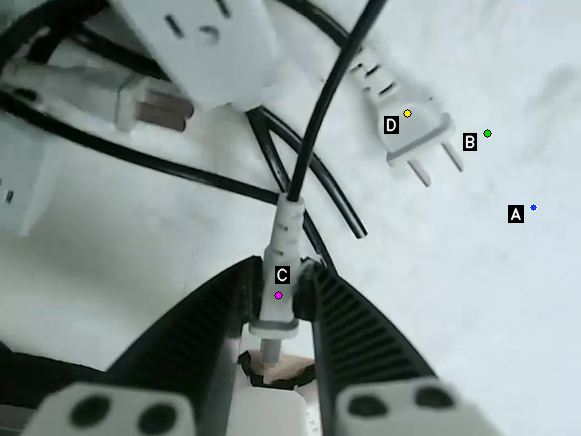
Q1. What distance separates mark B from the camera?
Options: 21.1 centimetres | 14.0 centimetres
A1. 14.0 centimetres

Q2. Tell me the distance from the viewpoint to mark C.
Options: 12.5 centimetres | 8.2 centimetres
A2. 12.5 centimetres

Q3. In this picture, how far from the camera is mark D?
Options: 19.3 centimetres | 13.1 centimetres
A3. 13.1 centimetres

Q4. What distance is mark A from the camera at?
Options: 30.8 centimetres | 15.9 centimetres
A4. 15.9 centimetres

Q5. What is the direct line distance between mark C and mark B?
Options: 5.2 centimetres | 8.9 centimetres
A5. 8.9 centimetres

